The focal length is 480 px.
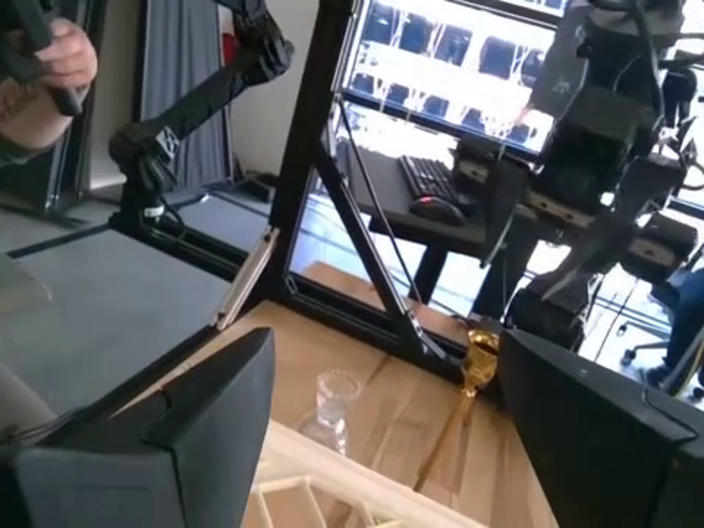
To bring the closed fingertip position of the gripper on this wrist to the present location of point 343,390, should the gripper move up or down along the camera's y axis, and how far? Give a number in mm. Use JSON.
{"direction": "down", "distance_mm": 92}

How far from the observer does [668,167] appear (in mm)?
339

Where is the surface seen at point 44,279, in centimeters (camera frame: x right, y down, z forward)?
(-125.7, 6.3, 191.9)

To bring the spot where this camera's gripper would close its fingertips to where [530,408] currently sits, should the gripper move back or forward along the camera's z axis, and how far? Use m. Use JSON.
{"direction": "back", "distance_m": 0.018}

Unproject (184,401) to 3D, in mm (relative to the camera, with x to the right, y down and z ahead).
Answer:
(-25, 20, 69)

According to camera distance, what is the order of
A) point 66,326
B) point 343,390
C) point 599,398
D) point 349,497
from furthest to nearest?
point 66,326 → point 343,390 → point 349,497 → point 599,398

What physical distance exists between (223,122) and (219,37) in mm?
534

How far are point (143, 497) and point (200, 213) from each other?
118.65 inches

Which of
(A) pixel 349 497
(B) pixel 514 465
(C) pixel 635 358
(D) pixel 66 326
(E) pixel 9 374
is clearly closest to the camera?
(A) pixel 349 497

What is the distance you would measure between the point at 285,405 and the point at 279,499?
25.6cm

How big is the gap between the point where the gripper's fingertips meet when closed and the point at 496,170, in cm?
29.3

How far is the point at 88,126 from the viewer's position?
97.60 inches

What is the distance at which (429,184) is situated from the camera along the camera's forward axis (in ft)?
4.00

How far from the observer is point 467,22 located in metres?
2.37

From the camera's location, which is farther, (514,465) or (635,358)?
(635,358)

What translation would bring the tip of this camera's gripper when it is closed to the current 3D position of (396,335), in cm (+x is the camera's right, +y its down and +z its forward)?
(5.1, 7.9, 54.2)

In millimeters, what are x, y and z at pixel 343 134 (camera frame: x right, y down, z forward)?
(-10, -167, 611)

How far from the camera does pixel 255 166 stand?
3.61m

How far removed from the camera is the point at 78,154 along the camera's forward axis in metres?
2.53

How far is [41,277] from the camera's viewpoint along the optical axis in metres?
1.93

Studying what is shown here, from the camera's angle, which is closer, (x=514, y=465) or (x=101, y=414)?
(x=101, y=414)

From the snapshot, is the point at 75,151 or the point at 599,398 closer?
the point at 599,398

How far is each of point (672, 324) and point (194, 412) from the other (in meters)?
3.17

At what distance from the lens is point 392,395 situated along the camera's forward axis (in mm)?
564

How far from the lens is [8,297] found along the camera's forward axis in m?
0.68

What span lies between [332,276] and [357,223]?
0.605 feet

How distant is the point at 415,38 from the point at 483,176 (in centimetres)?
237.2
